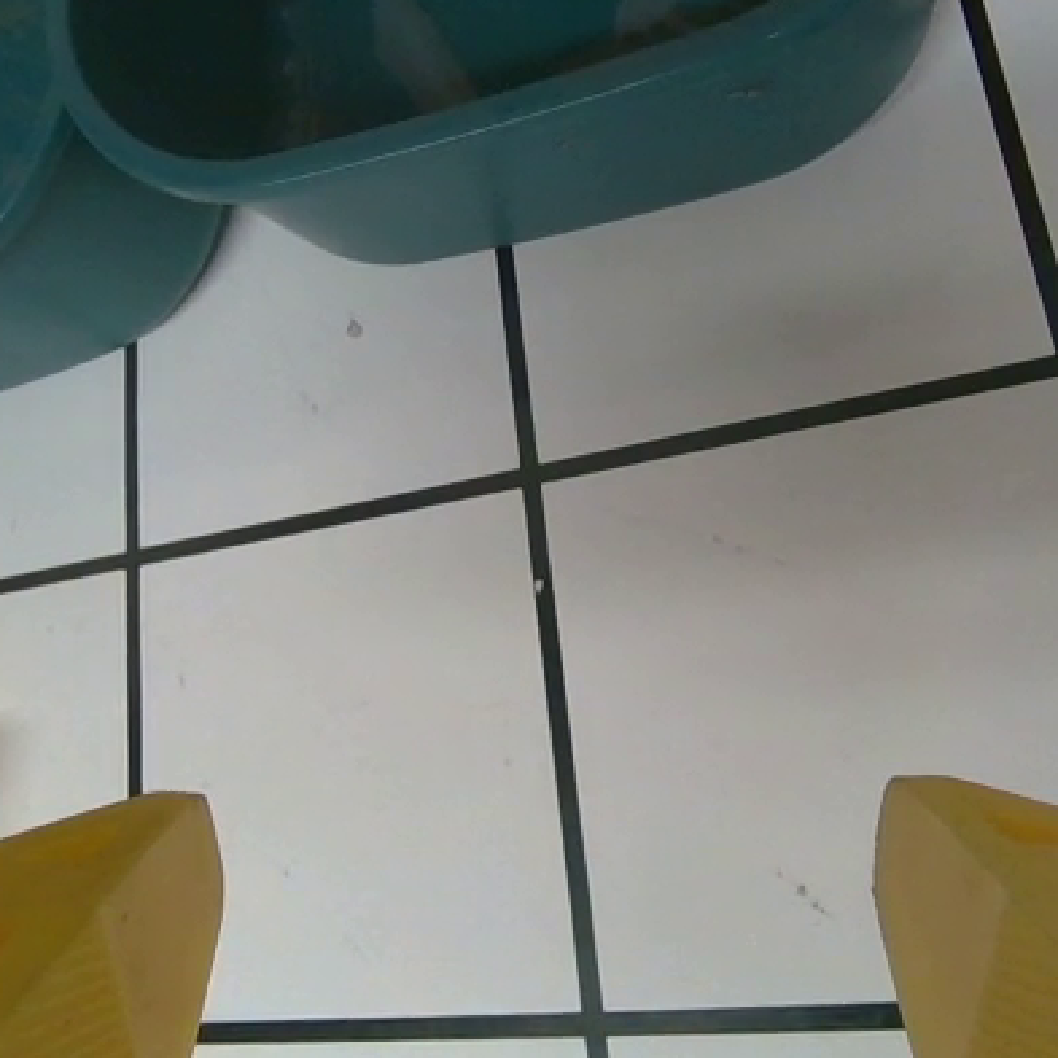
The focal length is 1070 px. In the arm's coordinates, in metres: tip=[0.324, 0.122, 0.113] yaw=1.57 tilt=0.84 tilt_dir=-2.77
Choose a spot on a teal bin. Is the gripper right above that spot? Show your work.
Teal bin: pixel (407, 22)
Where the gripper would land: (760, 809)
Error right in the image: about -0.063 m
Error up in the image: about 0.172 m
Image right, in the arm's axes = (cos(yaw), sin(yaw)) = (cos(1.57), sin(1.57)) = (0.001, 1.000)
Image up, in the arm's axes = (-sin(yaw), cos(yaw)) = (-1.000, 0.001)
Move = error right * image right + error up * image up = -0.063 * (0.001, 1.000) + 0.172 * (-1.000, 0.001) = (-0.172, -0.063) m
New position = tip + move = (0.324, 0.122) + (-0.172, -0.063) = (0.152, 0.059) m
Distance to move = sqrt((-0.172)^2 + (-0.063)^2) = 0.183 m
Lined up (within 0.02 m)? 0.183 >= 0.02, so no
